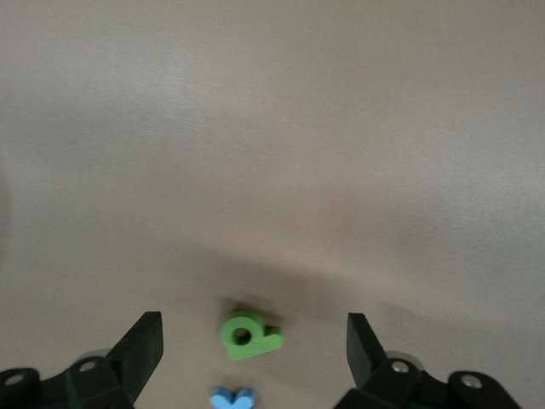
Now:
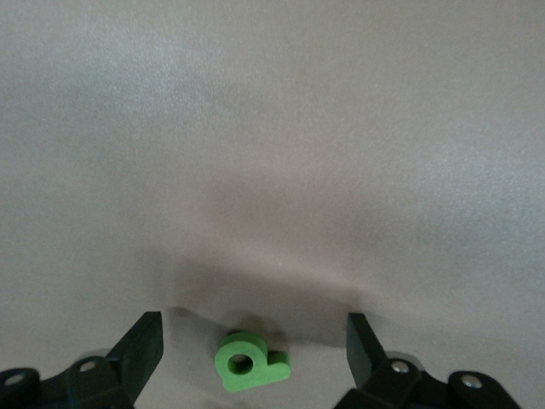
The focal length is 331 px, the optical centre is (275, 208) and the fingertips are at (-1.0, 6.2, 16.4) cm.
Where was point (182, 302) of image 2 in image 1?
[193, 287]
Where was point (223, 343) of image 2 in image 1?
[227, 319]
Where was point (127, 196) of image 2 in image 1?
[146, 201]
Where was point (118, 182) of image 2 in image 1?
[139, 190]
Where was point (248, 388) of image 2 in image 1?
[248, 356]
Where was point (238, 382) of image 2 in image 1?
[240, 351]
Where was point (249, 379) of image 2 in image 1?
[249, 349]
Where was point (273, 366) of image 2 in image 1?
[268, 337]
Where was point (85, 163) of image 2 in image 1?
[112, 176]
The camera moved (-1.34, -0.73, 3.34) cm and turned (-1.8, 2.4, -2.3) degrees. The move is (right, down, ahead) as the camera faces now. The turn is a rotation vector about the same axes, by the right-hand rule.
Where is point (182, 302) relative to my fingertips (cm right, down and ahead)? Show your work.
Match in image 1: (193, 287)
Lens distortion: small
Without the rotation = (193, 287) rotated by (1.8, -2.4, 2.3) degrees = (176, 273)
Shift in y = 273 - 302 = -29 px
Pixels from centre = 273 - 208 = 65 px
Depth = (focal length * move down - pixels from centre * move ahead) / shift = (331 * (-0.73) - 65 * 3.34) / (-29) = (-241.63 - 217.1) / (-29) = -458.73 / (-29) = 15.8 cm
Right of the camera = (x - centre x) * depth / focal length = (182 - 275) * 15.8 / 331 = -4.4 cm
Down from the camera = (y - centre y) * depth / focal length = (302 - 208) * 15.8 / 331 = 4.5 cm
From the fingertips = (right, down, depth) - fingertips = (-4.4, 4.5, 15.8) - (-1.0, 6.2, 16.4) = (-3.4, -1.7, -0.6) cm
Would closing now pinch that exact spot? maybe
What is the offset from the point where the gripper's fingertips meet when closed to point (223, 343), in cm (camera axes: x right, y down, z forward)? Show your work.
Match in image 1: (227, 319)
Lens distortion: small
Without the rotation = (227, 319) rotated by (1.8, -2.4, 2.3) degrees = (209, 306)
Shift in y = 306 - 343 = -37 px
Pixels from centre = 306 - 208 = 98 px
Depth = (focal length * move down - pixels from centre * move ahead) / shift = (331 * (-0.73) - 98 * 3.34) / (-37) = (-241.63 - 327.32) / (-37) = -568.95 / (-37) = 15.4 cm
Right of the camera = (x - centre x) * depth / focal length = (223 - 275) * 15.4 / 331 = -2.4 cm
Down from the camera = (y - centre y) * depth / focal length = (343 - 208) * 15.4 / 331 = 6.3 cm
From the fingertips = (right, down, depth) - fingertips = (-2.4, 6.3, 15.4) - (-1.0, 6.2, 16.4) = (-1.4, 0.1, -1.0) cm
Would closing now pinch that exact spot? yes
